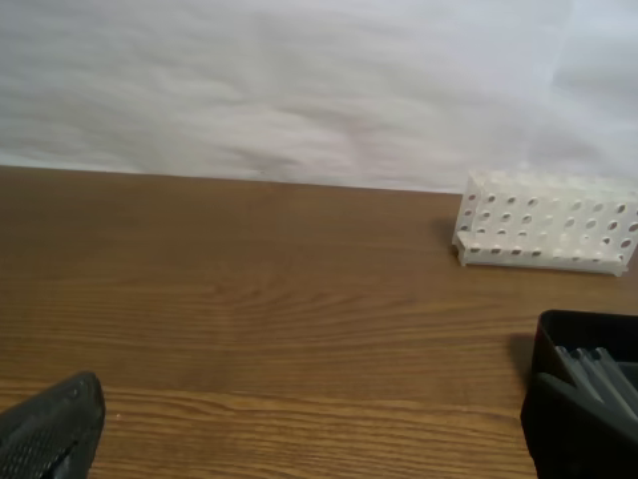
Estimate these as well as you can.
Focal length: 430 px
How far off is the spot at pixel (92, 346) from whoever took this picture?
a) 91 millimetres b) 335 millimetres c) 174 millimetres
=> b
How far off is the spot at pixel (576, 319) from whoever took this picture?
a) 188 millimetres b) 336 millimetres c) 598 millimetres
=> b
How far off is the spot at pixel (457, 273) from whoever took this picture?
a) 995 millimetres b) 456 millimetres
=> b
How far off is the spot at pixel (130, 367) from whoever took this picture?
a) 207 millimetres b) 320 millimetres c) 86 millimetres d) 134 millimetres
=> b
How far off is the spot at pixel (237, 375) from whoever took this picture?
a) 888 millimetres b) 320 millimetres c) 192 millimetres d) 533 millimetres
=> b
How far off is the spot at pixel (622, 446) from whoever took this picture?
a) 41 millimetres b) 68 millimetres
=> b
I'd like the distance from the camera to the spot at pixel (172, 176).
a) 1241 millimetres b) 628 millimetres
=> b
